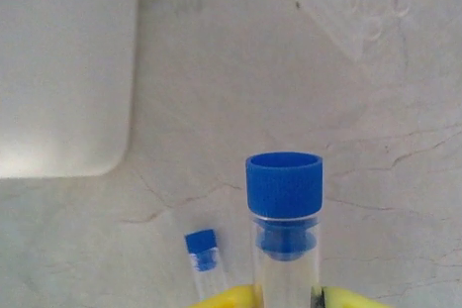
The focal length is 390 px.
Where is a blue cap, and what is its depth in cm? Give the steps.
Position in the image: (284, 181)
Endpoints: (246, 185), (323, 185)
Span in pixels = 323 - 246 = 77 px
True span ≈ 1.5 cm
Distance from the camera = focal length · true span / span in pixels = 390 · 1.5 / 77 = 7.6 cm
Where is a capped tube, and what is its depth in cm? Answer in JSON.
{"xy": [285, 219], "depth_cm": 7.6}
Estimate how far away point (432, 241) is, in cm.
19.3
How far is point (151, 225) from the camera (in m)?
0.22
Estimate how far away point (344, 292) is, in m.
0.09
